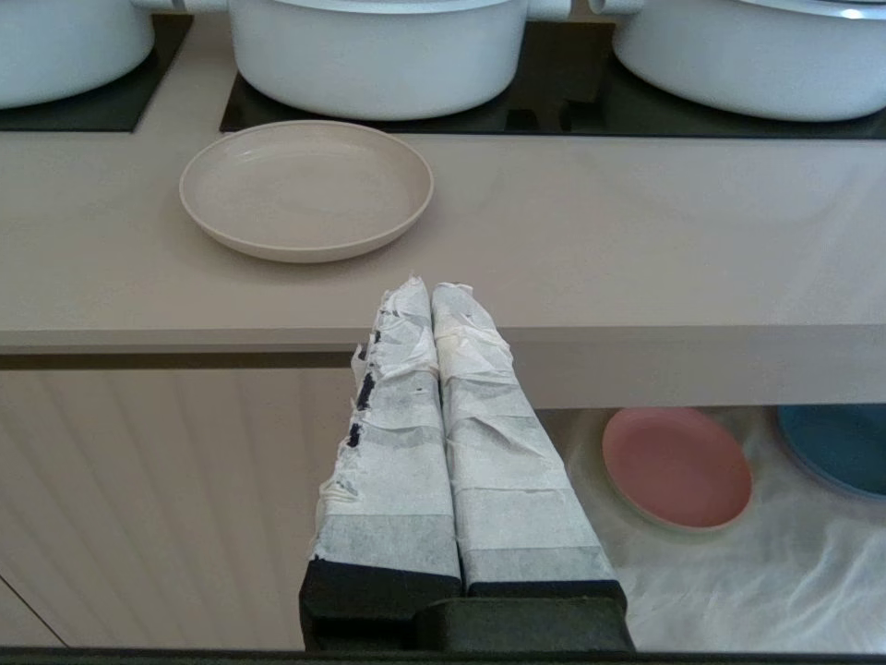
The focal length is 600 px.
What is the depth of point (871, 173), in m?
0.56
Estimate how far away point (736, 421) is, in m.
0.86
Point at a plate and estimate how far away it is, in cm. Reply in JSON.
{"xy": [305, 188], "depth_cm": 50.8}
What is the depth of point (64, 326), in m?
0.39
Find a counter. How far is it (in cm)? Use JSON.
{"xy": [19, 241], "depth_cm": 45.0}
